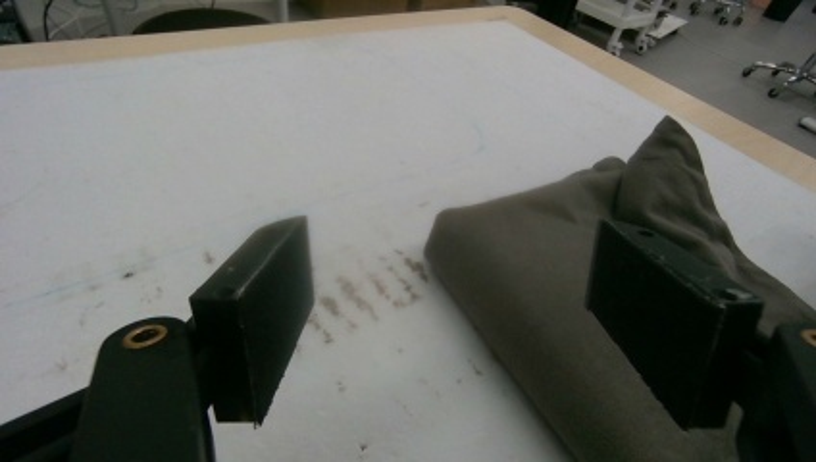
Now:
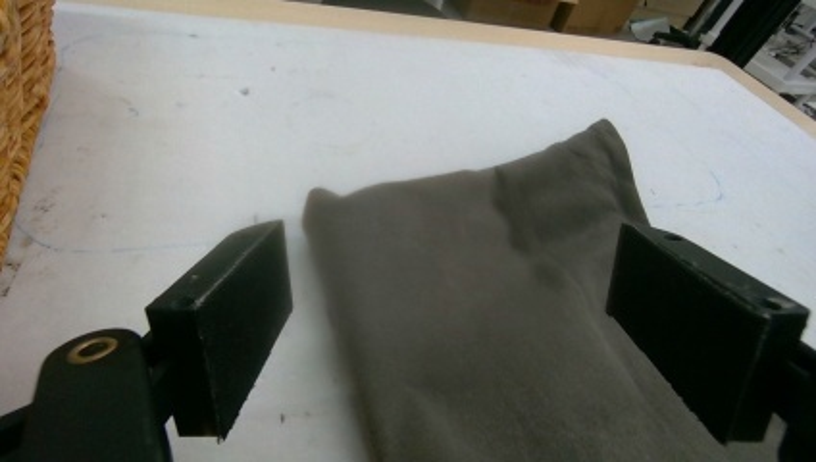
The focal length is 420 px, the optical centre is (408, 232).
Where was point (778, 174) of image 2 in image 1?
[547, 110]
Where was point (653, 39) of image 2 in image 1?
[508, 4]
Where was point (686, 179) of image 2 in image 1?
[443, 139]
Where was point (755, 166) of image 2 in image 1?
[524, 107]
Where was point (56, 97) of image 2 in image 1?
out of view
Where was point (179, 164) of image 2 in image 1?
out of view
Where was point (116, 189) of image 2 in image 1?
out of view
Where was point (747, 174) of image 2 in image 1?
[514, 117]
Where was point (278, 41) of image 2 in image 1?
out of view
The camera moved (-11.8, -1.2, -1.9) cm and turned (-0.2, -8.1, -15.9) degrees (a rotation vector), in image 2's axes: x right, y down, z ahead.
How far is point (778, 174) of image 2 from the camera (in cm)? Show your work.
In image 1: (547, 110)
Lens distortion: small
Without the rotation = (547, 110) rotated by (0.2, 8.1, 15.9) degrees = (647, 155)
Parallax in x = 647 − 778 = -131 px
Pixels from centre = 647 − 408 = 239 px
Depth = (focal length × move right − pixels from centre × move ahead) / parallax = (420 × (-11.8) − 239 × (-1.9)) / (-131) = (-4956 − (-454.1)) / (-131) = -4501.9 / (-131) = 34.4 cm
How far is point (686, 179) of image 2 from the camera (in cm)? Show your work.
In image 1: (443, 139)
Lens distortion: small
Without the rotation = (443, 139) rotated by (0.2, 8.1, 15.9) degrees = (529, 157)
Parallax in x = 529 − 686 = -157 px
Pixels from centre = 529 − 408 = 121 px
Depth = (focal length × move right − pixels from centre × move ahead) / parallax = (420 × (-11.8) − 121 × (-1.9)) / (-157) = (-4956 − (-229.9)) / (-157) = -4726.1 / (-157) = 30.1 cm
